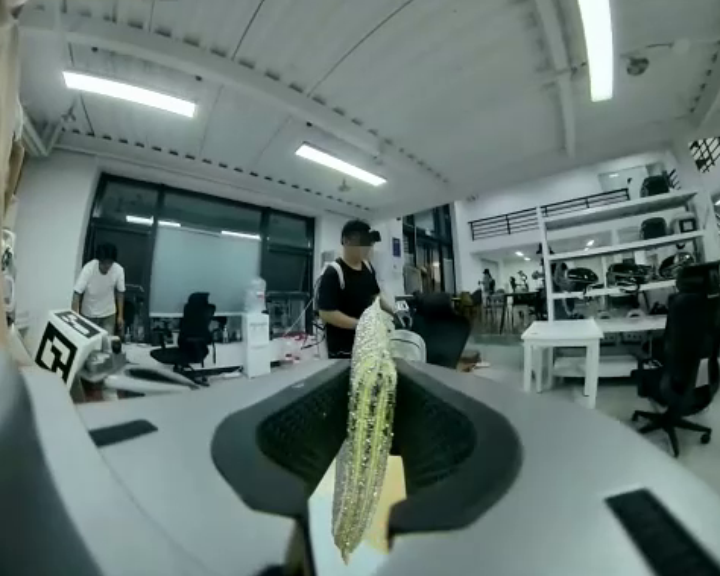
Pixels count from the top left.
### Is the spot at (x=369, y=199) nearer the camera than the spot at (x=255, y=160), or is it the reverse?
the spot at (x=255, y=160)

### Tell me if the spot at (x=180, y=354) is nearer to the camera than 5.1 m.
yes

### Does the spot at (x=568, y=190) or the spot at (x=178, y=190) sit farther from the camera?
the spot at (x=568, y=190)

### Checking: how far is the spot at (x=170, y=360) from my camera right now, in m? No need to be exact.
approx. 2.3 m

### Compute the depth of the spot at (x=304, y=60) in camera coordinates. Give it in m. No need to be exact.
approx. 1.3 m

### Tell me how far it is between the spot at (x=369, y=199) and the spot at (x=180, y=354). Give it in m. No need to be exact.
approx. 4.1 m

